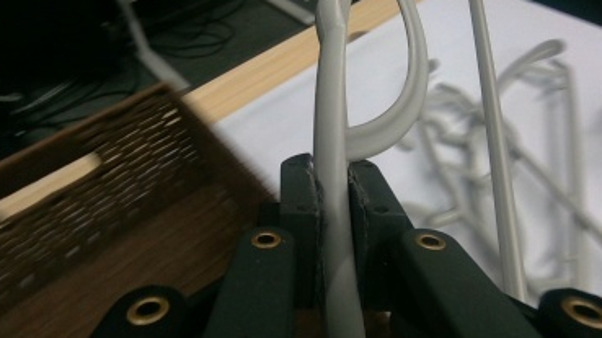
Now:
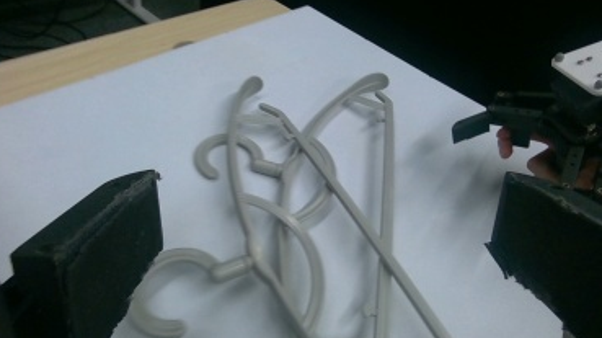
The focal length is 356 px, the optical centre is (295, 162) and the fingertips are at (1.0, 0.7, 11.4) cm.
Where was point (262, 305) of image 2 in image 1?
[470, 244]
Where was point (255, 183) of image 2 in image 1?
[445, 152]
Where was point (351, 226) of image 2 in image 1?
[536, 185]
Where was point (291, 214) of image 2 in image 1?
[482, 177]
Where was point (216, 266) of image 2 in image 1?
[432, 216]
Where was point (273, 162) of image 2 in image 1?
[457, 134]
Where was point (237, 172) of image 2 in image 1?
[431, 144]
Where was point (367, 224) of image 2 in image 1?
[556, 183]
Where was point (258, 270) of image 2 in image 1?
[465, 220]
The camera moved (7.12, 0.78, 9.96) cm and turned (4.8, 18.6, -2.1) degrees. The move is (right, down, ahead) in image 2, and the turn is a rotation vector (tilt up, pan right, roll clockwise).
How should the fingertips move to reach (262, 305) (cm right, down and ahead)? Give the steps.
Same point in image 1: (470, 244)
Lens distortion: small
Corrected for the turn = (470, 244) rotated by (-4.8, -18.6, 2.1) degrees = (341, 271)
Parallax in x = 341 - 262 = 79 px
Pixels from centre = 341 - 295 = 46 px
Depth = (focal length · move right - pixels from centre · move ahead) / parallax = (356 · 7.12 - 46 · 9.96) / 79 = (2534.72 - 458.16) / 79 = 2076.56 / 79 = 26.3 cm
Right of the camera = (x - centre x) · depth / focal length = (262 - 295) · 26.3 / 356 = -2.4 cm
Down from the camera = (y - centre y) · depth / focal length = (305 - 162) · 26.3 / 356 = 10.6 cm
From the fingertips = (right, down, depth) - fingertips = (-2.4, 10.6, 26.3) - (1.0, 0.7, 11.4) = (-3.4, 9.9, 14.9) cm
Between the fingers? no
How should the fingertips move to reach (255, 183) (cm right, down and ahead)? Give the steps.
Same point in image 1: (445, 152)
Lens distortion: small
Corrected for the turn = (445, 152) rotated by (-4.8, -18.6, 2.1) degrees = (321, 185)
Parallax in x = 321 - 255 = 66 px
Pixels from centre = 321 - 295 = 26 px
Depth = (focal length · move right - pixels from centre · move ahead) / parallax = (356 · 7.12 - 26 · 9.96) / 66 = (2534.72 - 258.96) / 66 = 2275.76 / 66 = 34.5 cm
Right of the camera = (x - centre x) · depth / focal length = (255 - 295) · 34.5 / 356 = -3.9 cm
Down from the camera = (y - centre y) · depth / focal length = (183 - 162) · 34.5 / 356 = 2.0 cm
From the fingertips = (right, down, depth) - fingertips = (-3.9, 2.0, 34.5) - (1.0, 0.7, 11.4) = (-4.9, 1.3, 23.1) cm
Between the fingers? no
